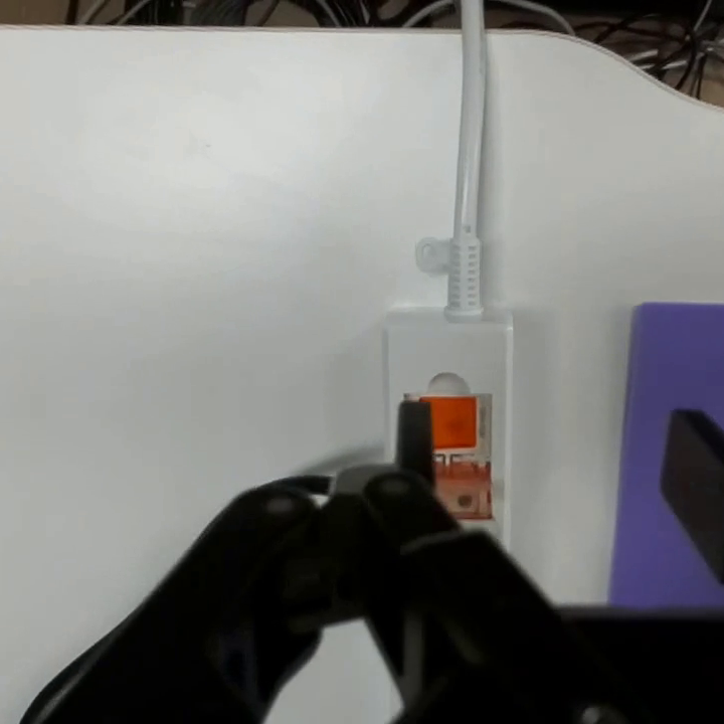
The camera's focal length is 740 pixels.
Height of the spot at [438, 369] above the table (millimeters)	40
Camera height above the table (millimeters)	300
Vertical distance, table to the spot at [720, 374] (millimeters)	0
